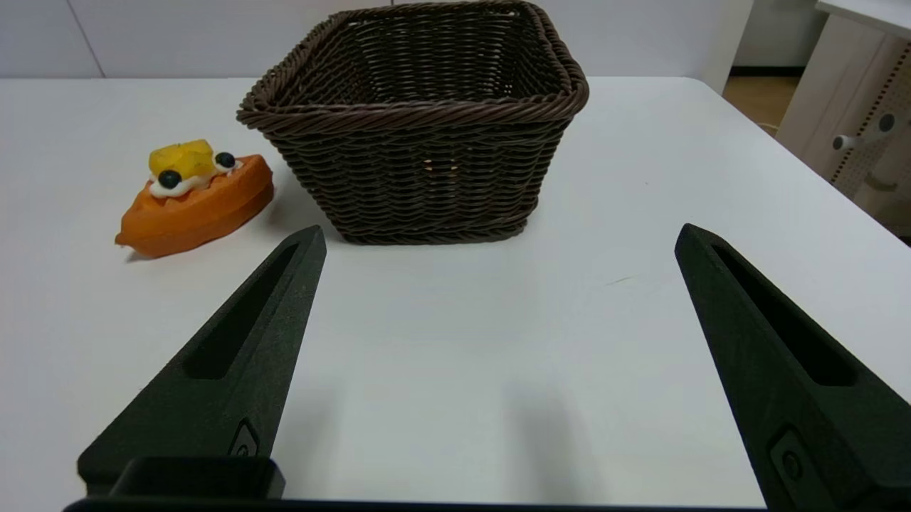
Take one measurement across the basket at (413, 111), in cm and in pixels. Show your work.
Real size ≈ 16.7 cm
Edge pixels: (259, 130), (572, 117)
Apparent size = √((572 - 259)² + (130 - 117)²) = 313 px
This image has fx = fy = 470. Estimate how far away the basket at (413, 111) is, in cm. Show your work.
Depth = focal length × real size / apparent size = 470 × 16.7 / 313 = 25.1 cm
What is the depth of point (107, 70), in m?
0.627
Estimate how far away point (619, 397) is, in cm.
22.4
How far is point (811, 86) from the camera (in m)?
1.237
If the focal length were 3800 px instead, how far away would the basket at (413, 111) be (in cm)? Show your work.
Depth = focal length × real size / apparent size = 3800 × 16.7 / 313 = 202.7 cm
